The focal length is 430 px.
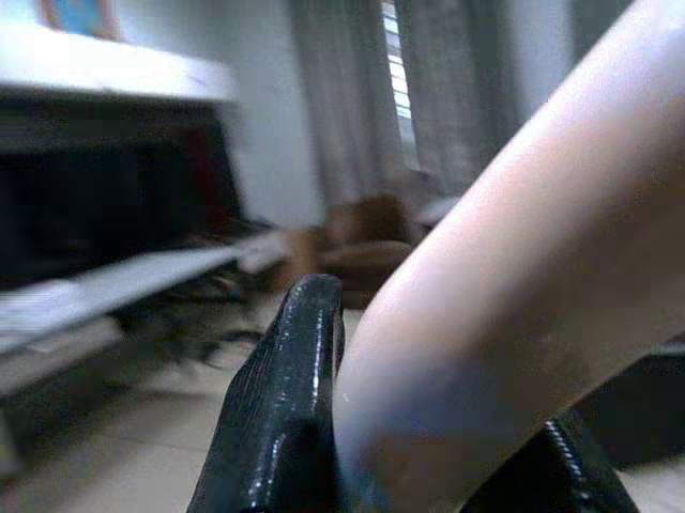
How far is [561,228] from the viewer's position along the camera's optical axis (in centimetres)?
6.5

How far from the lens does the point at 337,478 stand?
0.196 feet

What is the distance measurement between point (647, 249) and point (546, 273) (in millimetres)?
13

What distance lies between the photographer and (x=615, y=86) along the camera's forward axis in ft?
0.21

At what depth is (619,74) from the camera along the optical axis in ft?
0.21

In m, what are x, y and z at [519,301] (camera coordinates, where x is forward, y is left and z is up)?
(0.068, -0.028, -0.008)

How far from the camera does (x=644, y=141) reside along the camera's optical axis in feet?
0.20

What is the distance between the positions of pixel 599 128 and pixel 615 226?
0.01 m

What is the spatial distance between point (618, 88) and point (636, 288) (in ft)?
0.10

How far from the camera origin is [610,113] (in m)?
0.06

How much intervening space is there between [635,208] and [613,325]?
1.8 cm

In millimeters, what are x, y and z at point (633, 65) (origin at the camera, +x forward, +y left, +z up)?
(63, -43, 28)

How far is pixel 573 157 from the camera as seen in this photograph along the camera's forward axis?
0.07m

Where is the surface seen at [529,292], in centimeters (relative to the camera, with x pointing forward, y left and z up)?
(6.7, -2.9, -0.6)

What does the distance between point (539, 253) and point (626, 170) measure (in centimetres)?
1.7

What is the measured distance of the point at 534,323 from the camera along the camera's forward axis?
0.222 feet

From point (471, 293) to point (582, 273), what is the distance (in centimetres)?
1.7

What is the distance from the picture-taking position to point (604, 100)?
65mm
